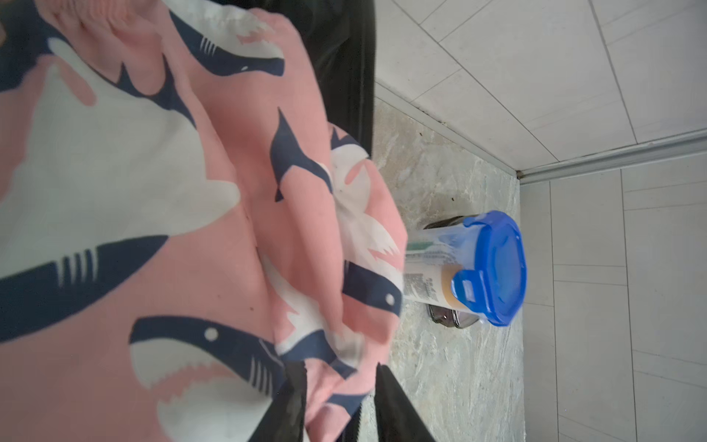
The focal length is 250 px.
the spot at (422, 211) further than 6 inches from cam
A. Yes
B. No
A
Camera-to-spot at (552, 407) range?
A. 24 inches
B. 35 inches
A
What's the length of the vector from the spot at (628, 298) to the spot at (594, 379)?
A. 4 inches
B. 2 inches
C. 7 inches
C
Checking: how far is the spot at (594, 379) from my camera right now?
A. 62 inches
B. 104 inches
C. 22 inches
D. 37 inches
C
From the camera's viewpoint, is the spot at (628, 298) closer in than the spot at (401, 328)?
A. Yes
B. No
B
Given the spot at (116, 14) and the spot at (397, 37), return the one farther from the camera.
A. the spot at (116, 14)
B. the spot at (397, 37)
B
